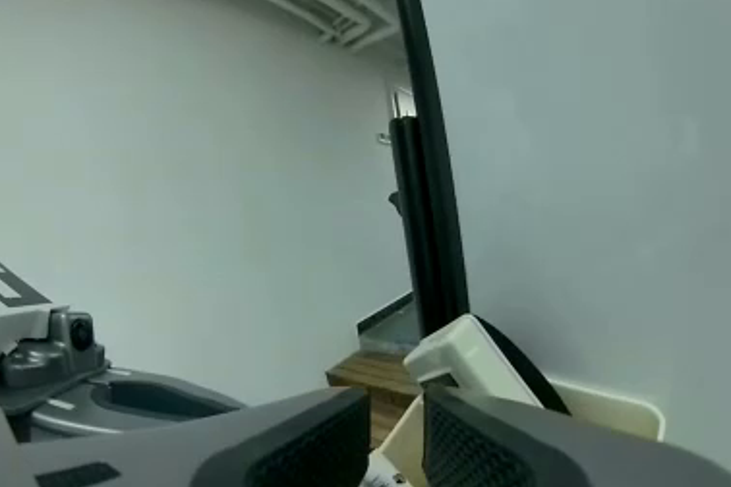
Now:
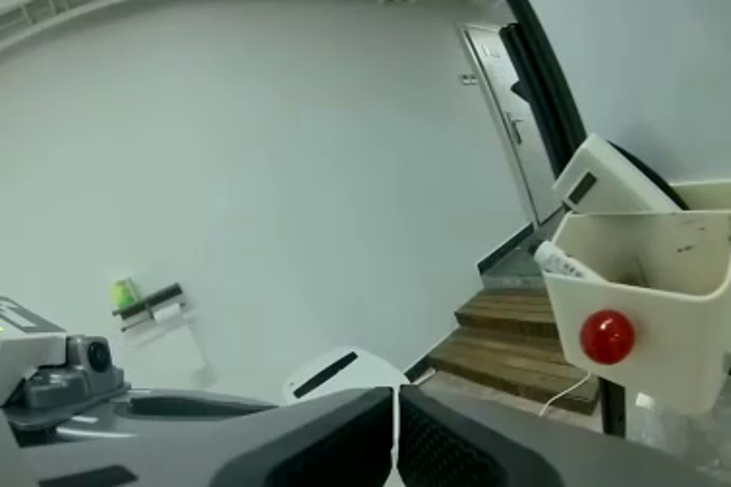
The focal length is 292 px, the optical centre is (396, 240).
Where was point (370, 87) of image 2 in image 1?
[284, 122]
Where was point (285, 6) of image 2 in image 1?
[225, 13]
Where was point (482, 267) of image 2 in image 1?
[361, 327]
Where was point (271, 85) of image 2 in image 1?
[180, 91]
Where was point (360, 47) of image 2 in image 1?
[287, 79]
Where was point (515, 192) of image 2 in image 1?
[406, 254]
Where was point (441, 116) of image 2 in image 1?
[349, 169]
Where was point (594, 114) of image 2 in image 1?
[482, 268]
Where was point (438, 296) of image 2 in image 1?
[309, 354]
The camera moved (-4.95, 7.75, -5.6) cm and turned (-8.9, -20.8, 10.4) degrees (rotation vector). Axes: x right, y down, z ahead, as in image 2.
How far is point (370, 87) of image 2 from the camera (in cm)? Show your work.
In image 1: (284, 122)
Lens distortion: too large to triangulate
Depth by eye ≈ 170.7 cm
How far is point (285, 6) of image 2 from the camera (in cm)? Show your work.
In image 1: (225, 13)
Lens distortion: too large to triangulate
Depth by eye ≈ 142.8 cm
